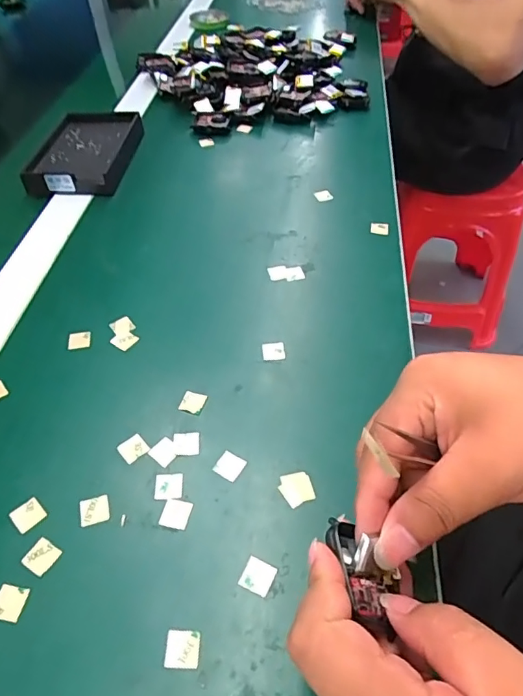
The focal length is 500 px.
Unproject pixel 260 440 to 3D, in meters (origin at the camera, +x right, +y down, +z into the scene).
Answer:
(-0.001, 0.058, 0.310)

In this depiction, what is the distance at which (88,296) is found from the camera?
40.0 cm

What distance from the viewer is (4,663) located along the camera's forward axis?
0.766 ft

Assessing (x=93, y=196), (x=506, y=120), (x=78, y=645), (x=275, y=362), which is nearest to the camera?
(x=78, y=645)

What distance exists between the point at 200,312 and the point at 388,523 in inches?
8.68

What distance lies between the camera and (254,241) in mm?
439

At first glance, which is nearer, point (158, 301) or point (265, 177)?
point (158, 301)

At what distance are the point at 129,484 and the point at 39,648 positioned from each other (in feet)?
0.290

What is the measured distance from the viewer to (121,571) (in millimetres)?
261

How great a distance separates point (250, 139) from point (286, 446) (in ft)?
1.324

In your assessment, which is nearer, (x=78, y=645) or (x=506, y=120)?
(x=78, y=645)

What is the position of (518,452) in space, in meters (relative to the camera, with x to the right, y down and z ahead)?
(0.106, 0.043, 0.203)

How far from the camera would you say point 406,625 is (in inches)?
7.83

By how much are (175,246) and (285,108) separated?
0.888ft

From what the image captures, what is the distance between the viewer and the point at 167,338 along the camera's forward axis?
0.368m

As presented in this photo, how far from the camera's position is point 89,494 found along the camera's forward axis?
0.944ft

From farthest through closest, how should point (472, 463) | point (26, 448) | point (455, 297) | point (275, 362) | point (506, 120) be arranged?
point (455, 297)
point (506, 120)
point (275, 362)
point (26, 448)
point (472, 463)

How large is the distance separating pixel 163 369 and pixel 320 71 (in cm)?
51.7

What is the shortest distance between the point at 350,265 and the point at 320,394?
0.139m

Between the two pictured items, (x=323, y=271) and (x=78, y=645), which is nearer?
(x=78, y=645)

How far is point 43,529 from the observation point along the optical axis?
0.275 metres

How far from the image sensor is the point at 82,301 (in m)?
0.395

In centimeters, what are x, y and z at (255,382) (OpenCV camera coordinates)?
(-0.4, 2.3, 34.1)
